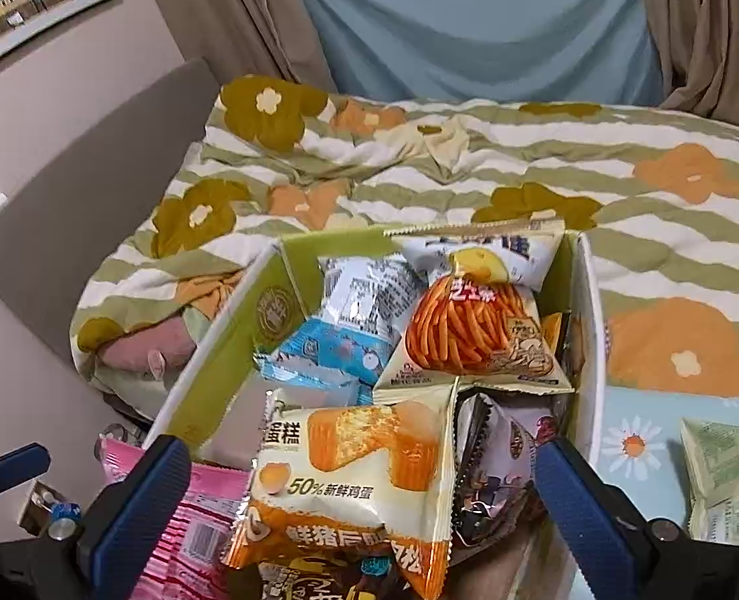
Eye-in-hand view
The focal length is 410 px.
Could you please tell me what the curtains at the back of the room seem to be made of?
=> Fabric
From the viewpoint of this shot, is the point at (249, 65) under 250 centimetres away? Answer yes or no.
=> Yes.
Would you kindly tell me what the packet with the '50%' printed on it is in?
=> An open box
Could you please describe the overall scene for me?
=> An open box holding several packaged snacks sits in front of a bed, with dark gripper fingers visible at the lower left and right. The bed has a green and white striped cover with orange and mustard-coloured flowers. Behind it hang blue and brownish curtains, and more packets lie on either side of the box.
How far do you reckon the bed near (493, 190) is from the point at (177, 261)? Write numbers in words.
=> Sixty-nine centimetres.
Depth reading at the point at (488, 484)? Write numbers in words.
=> Sixteen centimetres.
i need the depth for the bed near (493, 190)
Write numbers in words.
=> Eighty-one centimetres.
